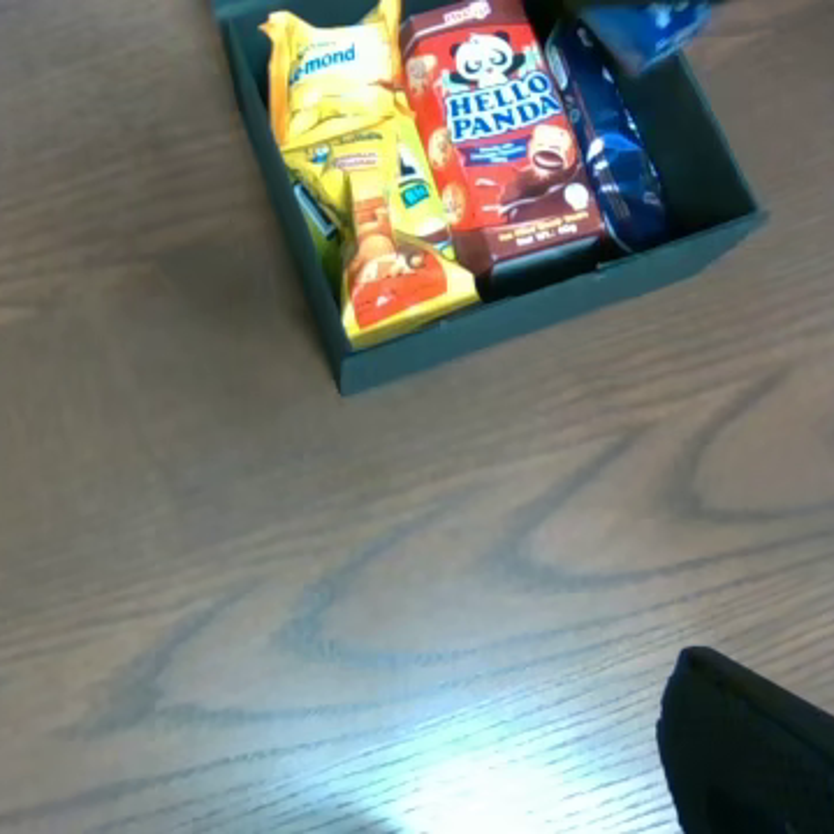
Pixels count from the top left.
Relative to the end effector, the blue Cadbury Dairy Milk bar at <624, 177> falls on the right.
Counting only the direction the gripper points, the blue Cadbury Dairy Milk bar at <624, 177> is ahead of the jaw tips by 324 millimeters.
